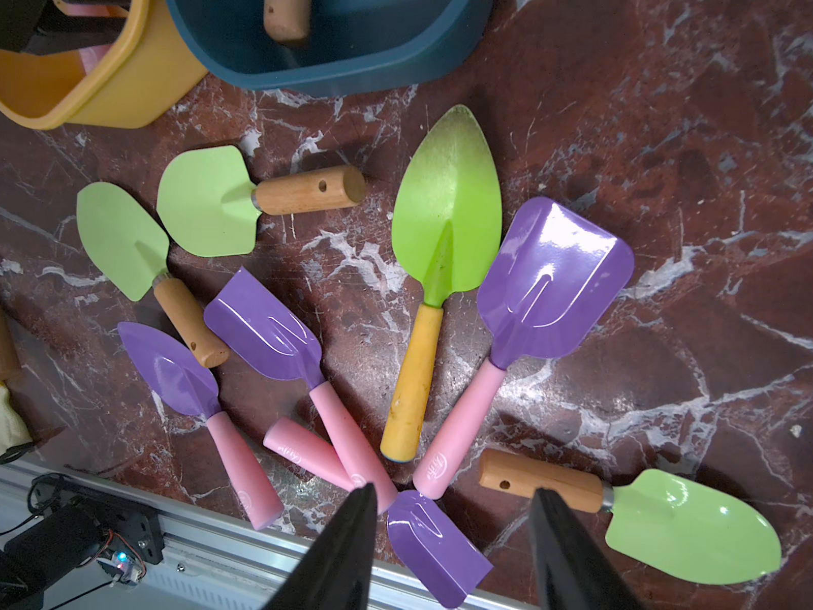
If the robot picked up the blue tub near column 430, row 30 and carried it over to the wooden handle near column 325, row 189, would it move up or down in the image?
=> down
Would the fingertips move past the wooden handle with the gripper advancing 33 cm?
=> yes
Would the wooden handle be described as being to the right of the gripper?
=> no
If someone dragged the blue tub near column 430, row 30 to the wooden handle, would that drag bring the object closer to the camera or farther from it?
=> farther
